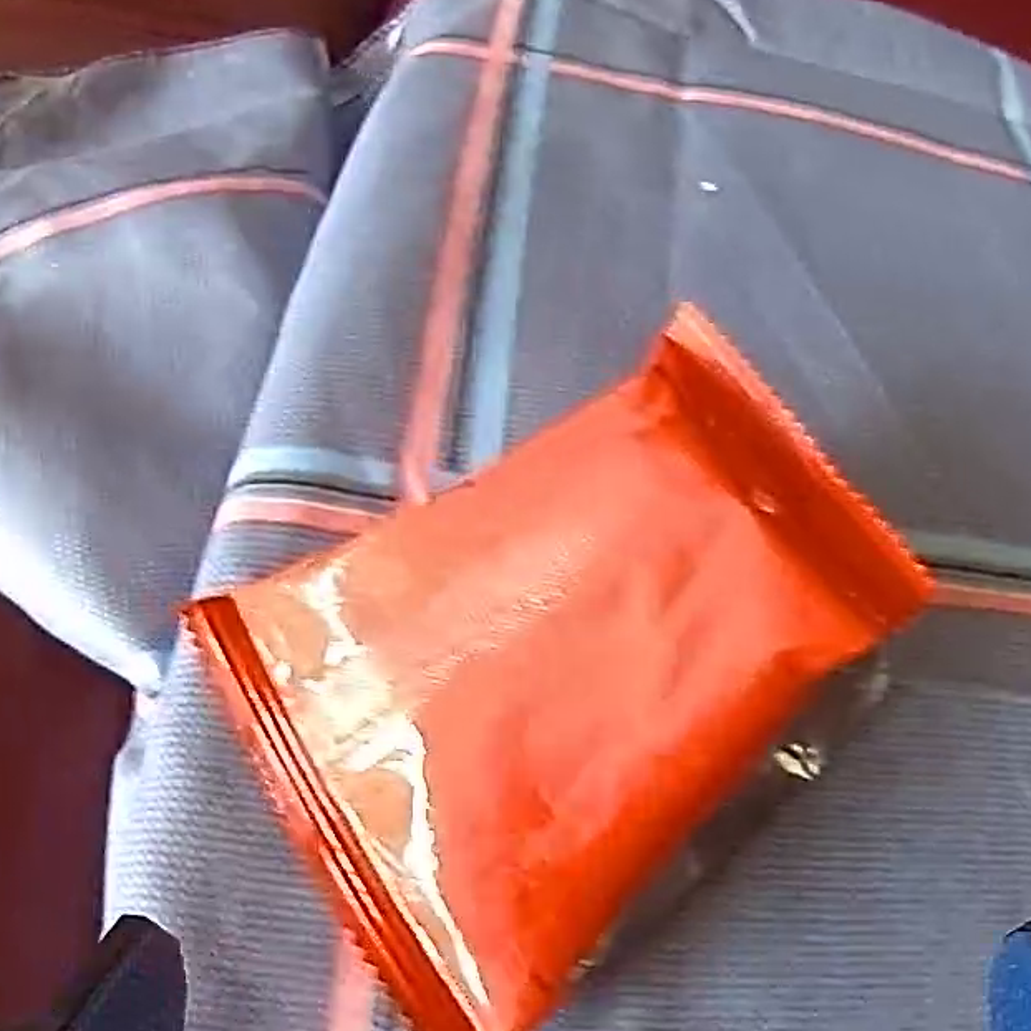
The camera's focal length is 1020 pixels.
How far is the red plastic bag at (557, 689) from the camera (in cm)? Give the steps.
Physical size ≈ 10.0 cm
Endpoints: (307, 857), (854, 492)
Size in the image = √((854 - 307)² + (857 - 492)²) = 658 px
Depth = focal length · physical size / size in the image = 1020 · 10.0 / 658 = 15.5 cm
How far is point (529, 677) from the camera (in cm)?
14.3
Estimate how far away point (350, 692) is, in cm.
14.8
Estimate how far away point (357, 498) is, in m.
0.180
